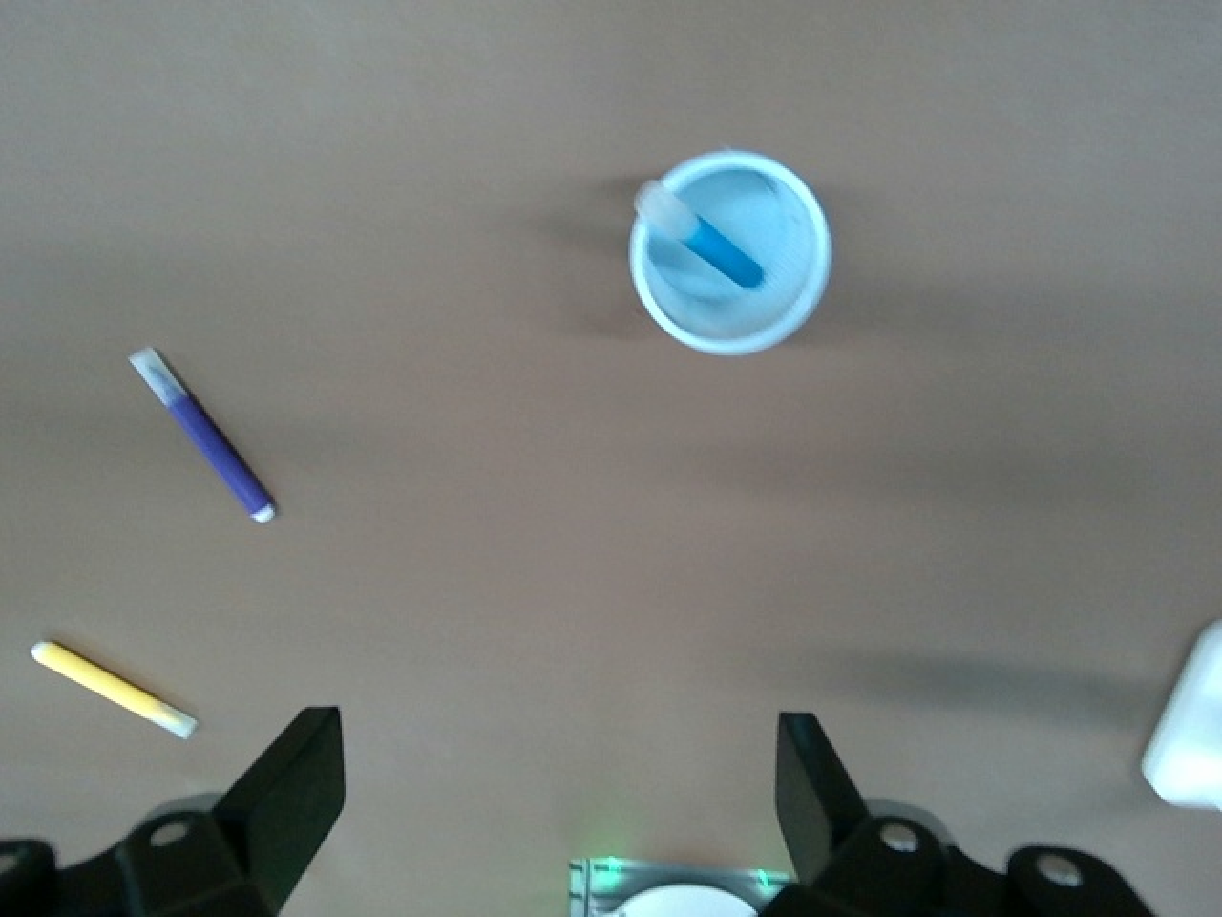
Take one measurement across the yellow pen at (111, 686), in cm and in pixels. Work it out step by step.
Actual size ≈ 13.5 cm
Opposite edges: (35, 645), (192, 731)
Size in pixels = √((192 - 35)² + (731 - 645)²) = 179 px
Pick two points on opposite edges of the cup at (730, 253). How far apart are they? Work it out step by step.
Actual size ≈ 8.9 cm
Opposite edges: (686, 343), (776, 162)
Size in pixels = √((776 - 686)² + (343 - 162)²) = 202 px
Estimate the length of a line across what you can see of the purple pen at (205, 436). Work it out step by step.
Actual size ≈ 13.4 cm
Opposite edges: (139, 351), (270, 518)
Size in pixels = √((270 - 139)² + (518 - 351)²) = 212 px
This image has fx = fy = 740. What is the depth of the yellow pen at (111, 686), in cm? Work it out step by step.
Depth = focal length · actual size / size in pixels = 740 · 13.5 / 179 = 55.8 cm
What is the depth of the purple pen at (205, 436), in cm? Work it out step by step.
Depth = focal length · actual size / size in pixels = 740 · 13.4 / 212 = 46.8 cm
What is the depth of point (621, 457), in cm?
48.8
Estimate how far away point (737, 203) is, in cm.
41.3
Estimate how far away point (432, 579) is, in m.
0.535
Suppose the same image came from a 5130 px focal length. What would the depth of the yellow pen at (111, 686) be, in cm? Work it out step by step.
Depth = focal length · actual size / size in pixels = 5130 · 13.5 / 179 = 386.9 cm
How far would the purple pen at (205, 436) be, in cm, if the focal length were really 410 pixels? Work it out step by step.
Depth = focal length · actual size / size in pixels = 410 · 13.4 / 212 = 25.9 cm
